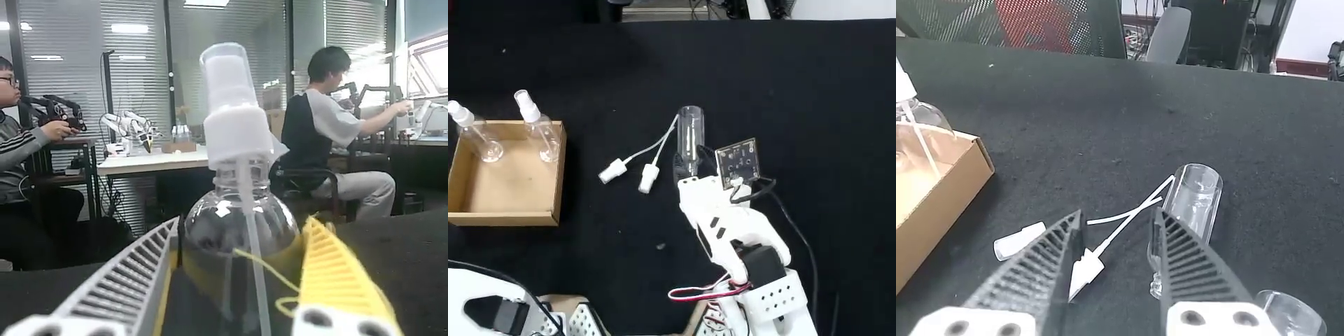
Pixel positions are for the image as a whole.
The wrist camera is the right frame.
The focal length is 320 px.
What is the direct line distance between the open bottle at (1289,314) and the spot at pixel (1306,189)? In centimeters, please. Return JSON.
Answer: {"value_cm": 15.0}
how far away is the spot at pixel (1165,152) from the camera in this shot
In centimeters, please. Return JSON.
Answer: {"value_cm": 34.4}
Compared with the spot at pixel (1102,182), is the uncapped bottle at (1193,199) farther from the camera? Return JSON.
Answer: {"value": false}
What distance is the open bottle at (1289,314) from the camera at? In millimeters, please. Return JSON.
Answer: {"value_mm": 189}
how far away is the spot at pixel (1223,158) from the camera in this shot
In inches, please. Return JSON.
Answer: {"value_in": 13.0}
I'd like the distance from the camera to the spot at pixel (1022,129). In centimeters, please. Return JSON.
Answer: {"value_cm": 38.9}
